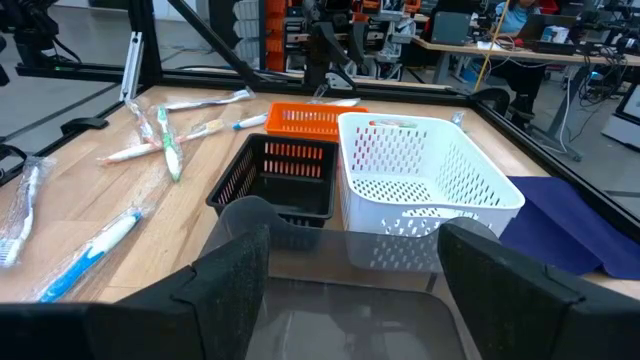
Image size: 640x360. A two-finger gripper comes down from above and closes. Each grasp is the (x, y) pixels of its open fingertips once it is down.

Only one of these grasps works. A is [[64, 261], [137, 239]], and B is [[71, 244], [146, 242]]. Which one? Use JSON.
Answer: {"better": "B", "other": "slips"}

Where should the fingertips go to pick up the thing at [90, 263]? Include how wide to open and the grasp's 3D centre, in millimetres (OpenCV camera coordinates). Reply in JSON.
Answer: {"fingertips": [[85, 246], [120, 254]], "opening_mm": 36, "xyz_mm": [-198, 63, 289]}

